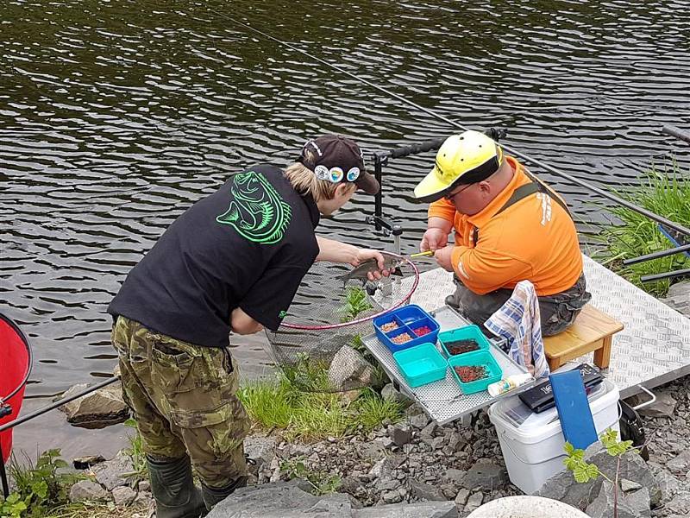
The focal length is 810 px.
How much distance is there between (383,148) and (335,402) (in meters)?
5.14

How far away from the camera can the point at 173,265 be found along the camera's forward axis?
3.45 metres

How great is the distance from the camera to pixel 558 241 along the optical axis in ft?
13.5

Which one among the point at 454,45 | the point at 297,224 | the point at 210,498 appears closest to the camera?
the point at 297,224

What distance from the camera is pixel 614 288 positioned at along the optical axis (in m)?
5.38

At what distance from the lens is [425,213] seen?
8.55 meters

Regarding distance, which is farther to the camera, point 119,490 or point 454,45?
point 454,45

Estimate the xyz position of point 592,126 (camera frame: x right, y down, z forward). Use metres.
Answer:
(3.09, -1.66, 10.09)

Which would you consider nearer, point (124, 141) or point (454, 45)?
point (124, 141)

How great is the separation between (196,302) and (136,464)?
6.67ft

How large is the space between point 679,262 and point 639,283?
0.37 metres

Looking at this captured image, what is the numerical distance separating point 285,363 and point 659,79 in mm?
8619

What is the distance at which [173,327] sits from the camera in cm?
342

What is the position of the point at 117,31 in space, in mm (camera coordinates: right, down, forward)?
(-3741, -3741, 13266)

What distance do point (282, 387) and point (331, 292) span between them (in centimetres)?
77

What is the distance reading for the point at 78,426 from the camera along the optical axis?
6.22 m

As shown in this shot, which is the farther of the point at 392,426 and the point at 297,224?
the point at 392,426

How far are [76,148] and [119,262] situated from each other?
2.61m

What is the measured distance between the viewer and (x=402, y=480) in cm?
429

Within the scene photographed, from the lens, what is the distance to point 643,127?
10023mm

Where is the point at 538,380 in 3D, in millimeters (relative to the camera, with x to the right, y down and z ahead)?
(948, 593, 3945)

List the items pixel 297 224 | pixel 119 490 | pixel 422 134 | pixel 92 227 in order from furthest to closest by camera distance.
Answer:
pixel 422 134
pixel 92 227
pixel 119 490
pixel 297 224

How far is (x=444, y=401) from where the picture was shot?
151 inches
